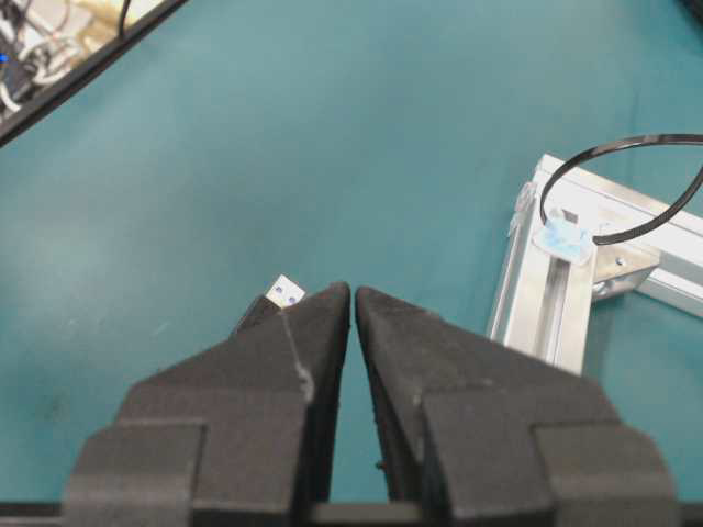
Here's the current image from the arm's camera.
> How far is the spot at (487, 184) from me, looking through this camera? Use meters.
0.339 m
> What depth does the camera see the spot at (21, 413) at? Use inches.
8.6 in
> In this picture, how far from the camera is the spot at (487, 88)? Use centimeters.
38.8 cm
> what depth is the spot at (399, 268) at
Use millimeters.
294 mm
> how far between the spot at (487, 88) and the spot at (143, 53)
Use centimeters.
18.0 cm
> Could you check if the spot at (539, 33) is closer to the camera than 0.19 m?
No
